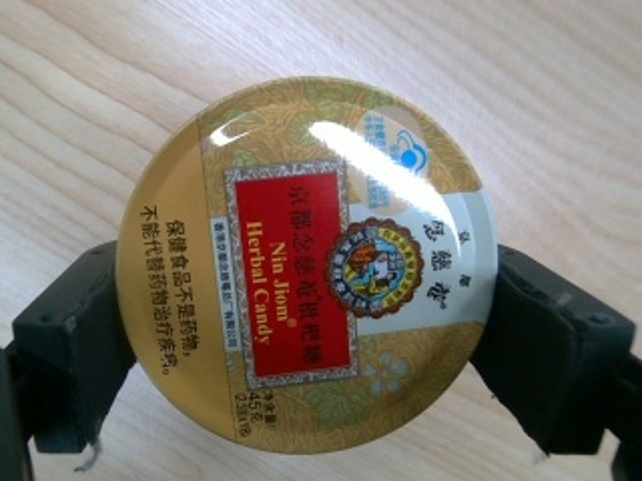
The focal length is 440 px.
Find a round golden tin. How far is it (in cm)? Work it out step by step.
Pixel: (305, 271)
Opposite edges: (172, 400), (441, 131)
Size in the image = sqrt((441 - 172)^2 + (400 - 131)^2) = 380 px
Real size ≈ 5.9 cm
Distance from the camera = focal length * real size / size in the image = 440 * 5.9 / 380 = 6.8 cm
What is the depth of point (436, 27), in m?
0.136
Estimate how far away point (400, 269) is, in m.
0.068
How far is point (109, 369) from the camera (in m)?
0.076
